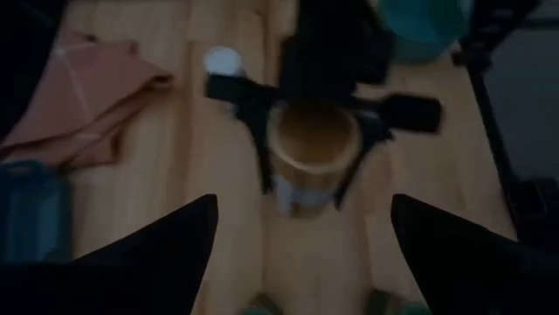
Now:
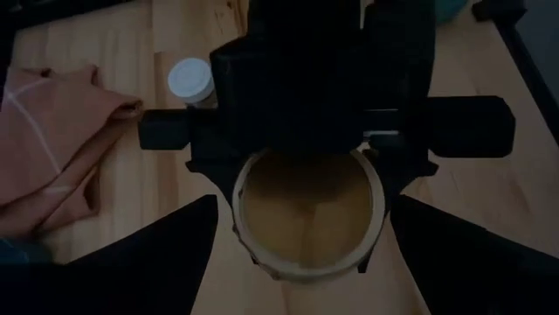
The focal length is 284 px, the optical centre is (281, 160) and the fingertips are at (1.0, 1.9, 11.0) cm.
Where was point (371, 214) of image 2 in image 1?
[348, 141]
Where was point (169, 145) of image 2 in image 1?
[230, 97]
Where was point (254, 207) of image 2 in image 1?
[283, 134]
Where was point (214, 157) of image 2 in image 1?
[254, 109]
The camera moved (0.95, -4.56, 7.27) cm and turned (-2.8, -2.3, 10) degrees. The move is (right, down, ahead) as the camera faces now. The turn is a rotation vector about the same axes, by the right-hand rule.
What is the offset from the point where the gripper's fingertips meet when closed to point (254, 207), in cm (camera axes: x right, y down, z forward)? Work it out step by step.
Match in image 1: (283, 134)
Lens distortion: small
With the camera's turn undone = (283, 134) rotated by (2.8, 2.3, -10) degrees = (289, 119)
Shift in y = 119 - 207 = -88 px
Pixels from centre = 119 - 160 = -41 px
Depth = (focal length * move down - pixels from centre * move ahead) / shift = (284 * (-4.56) - (-41) * 7.27) / (-88) = (-1295.04 - (-298.07)) / (-88) = -996.97 / (-88) = 11.3 cm
Right of the camera = (x - centre x) * depth / focal length = (254 - 281) * 11.3 / 284 = -1.1 cm
Down from the camera = (y - centre y) * depth / focal length = (207 - 160) * 11.3 / 284 = 1.9 cm
From the fingertips = (right, down, depth) - fingertips = (-1.1, 1.9, 11.3) - (1.0, 1.9, 11.0) = (-2.1, 0.0, 0.3) cm
Is that point where the fingertips would close? maybe
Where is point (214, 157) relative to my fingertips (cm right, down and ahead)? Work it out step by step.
Match in image 1: (254, 109)
Lens distortion: small
With the camera's turn undone = (254, 109) rotated by (2.8, 2.3, -10) degrees = (256, 99)
Shift in y = 99 - 157 = -58 px
Pixels from centre = 99 - 160 = -61 px
Depth = (focal length * move down - pixels from centre * move ahead) / shift = (284 * (-4.56) - (-61) * 7.27) / (-58) = (-1295.04 - (-443.47)) / (-58) = -851.57 / (-58) = 14.7 cm
Right of the camera = (x - centre x) * depth / focal length = (214 - 281) * 14.7 / 284 = -3.5 cm
Down from the camera = (y - centre y) * depth / focal length = (157 - 160) * 14.7 / 284 = -0.2 cm
From the fingertips = (right, down, depth) - fingertips = (-3.5, -0.2, 14.7) - (1.0, 1.9, 11.0) = (-4.5, -2.1, 3.7) cm
Is that point where the fingertips would close? no
